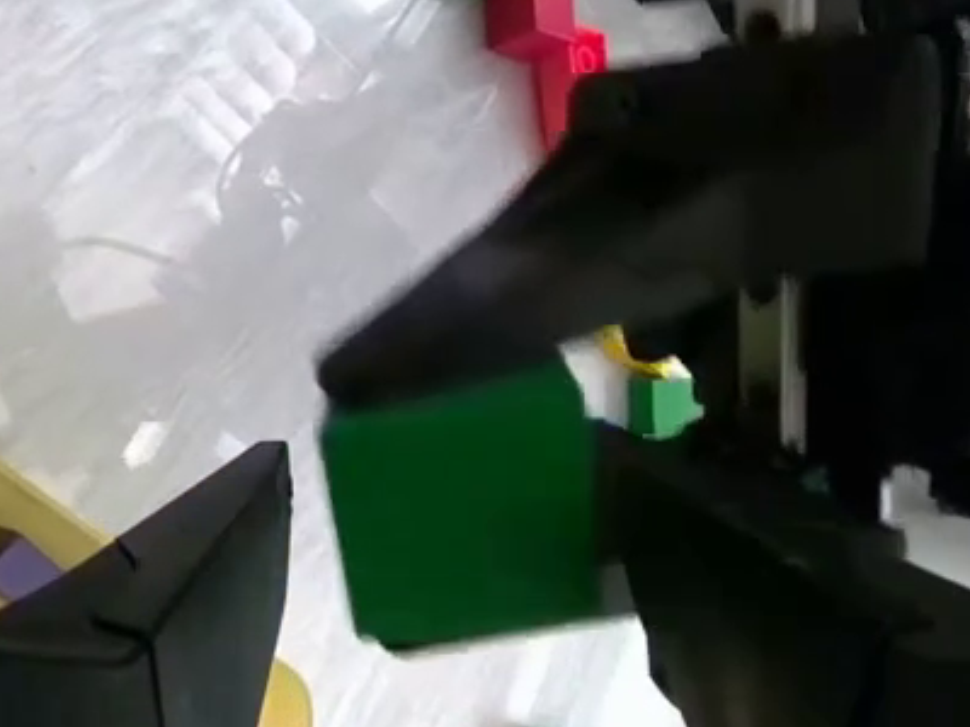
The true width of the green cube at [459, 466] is 3.3 centimetres.
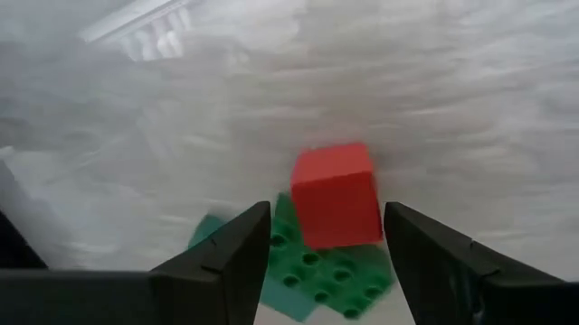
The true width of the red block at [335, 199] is 2.9 centimetres.
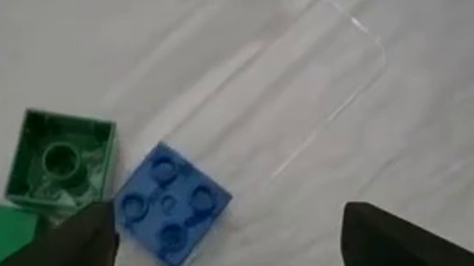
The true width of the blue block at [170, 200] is 3.2 centimetres.
